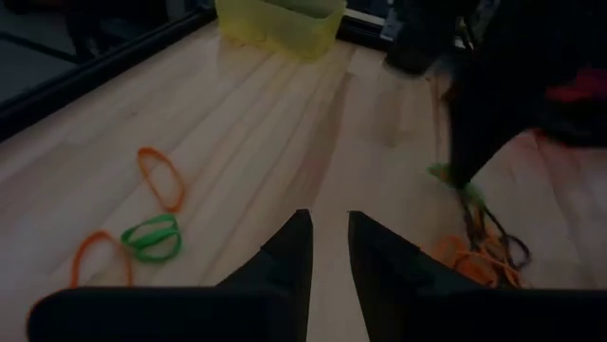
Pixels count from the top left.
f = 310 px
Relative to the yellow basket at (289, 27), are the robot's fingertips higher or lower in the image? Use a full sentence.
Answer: The robot's fingertips are lower in the image.
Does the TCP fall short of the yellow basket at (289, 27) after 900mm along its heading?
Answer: Nope.
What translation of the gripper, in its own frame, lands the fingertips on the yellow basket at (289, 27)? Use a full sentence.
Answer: It's 1.4in to the left, 4.1in up and 15.3in forward in the gripper's frame.
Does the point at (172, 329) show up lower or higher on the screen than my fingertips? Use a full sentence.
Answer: In the photo, the point at (172, 329) appears lower than the fingertips.
